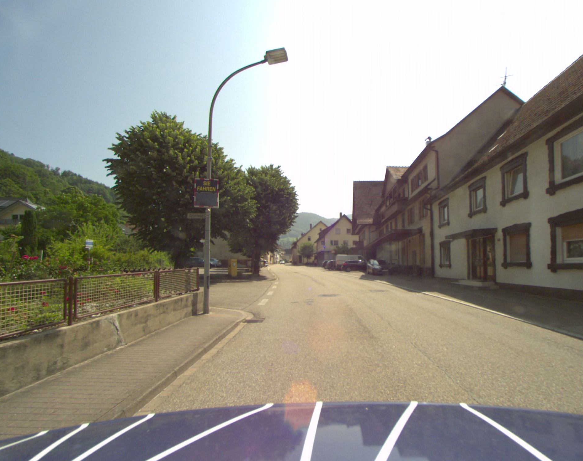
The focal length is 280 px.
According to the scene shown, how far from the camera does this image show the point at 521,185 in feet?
35.4

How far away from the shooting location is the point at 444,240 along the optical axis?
17207mm

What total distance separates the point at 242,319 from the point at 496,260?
438 inches

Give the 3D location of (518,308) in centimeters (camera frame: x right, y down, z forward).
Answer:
(700, 239, 776)

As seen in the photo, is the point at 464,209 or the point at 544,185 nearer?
the point at 544,185

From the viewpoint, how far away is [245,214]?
18.9 metres

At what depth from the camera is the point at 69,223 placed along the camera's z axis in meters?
48.4

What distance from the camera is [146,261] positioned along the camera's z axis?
95.2 feet

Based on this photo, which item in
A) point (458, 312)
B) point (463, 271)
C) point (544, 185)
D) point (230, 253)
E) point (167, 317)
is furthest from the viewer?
point (230, 253)

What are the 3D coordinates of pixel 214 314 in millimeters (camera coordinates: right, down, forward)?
(-2308, 2561, 8567)

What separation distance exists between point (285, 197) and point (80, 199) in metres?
43.0

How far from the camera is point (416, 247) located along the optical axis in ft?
76.0

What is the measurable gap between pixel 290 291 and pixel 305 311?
590 centimetres

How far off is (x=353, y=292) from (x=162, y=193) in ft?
37.7

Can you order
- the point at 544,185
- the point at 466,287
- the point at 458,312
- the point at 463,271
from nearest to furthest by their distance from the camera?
1. the point at 458,312
2. the point at 544,185
3. the point at 466,287
4. the point at 463,271

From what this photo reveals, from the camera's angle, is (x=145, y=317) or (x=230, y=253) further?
(x=230, y=253)

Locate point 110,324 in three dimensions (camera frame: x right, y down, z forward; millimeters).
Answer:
(-2983, 1568, 4845)

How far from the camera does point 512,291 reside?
10264mm

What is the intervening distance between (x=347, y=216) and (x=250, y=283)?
49696mm

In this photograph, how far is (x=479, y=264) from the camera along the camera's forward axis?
43.2 feet

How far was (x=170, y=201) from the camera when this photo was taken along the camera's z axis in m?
16.5

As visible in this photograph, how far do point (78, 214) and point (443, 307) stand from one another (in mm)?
57234

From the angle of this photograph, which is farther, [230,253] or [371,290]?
[230,253]
